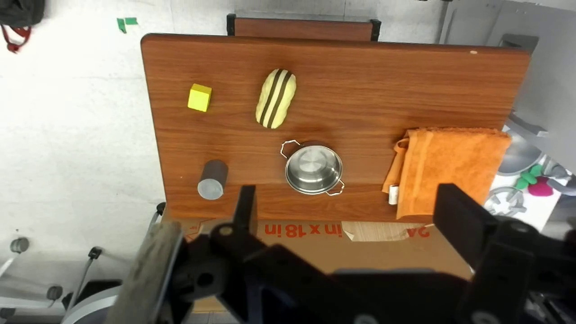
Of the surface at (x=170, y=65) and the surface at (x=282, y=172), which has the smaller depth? Going with the surface at (x=170, y=65).
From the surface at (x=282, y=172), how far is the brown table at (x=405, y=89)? Best guess: 25.3 cm.
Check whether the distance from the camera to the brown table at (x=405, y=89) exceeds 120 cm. no
